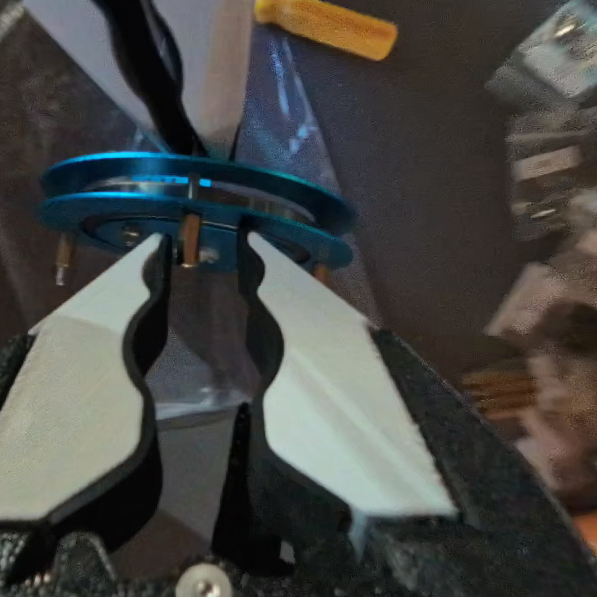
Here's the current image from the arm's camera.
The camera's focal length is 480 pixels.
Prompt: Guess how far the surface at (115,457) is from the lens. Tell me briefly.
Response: The surface at (115,457) appears at a camera distance of 0.067 m.

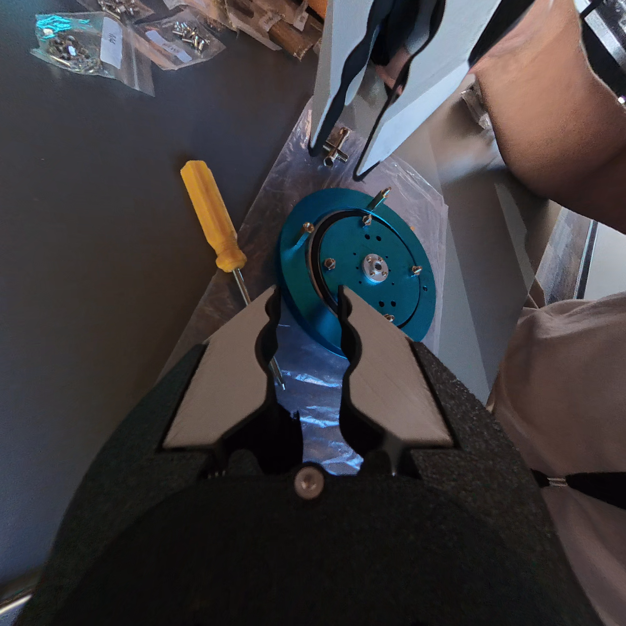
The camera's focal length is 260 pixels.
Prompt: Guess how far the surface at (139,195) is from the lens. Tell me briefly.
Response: The surface at (139,195) appears at a camera distance of 0.151 m.

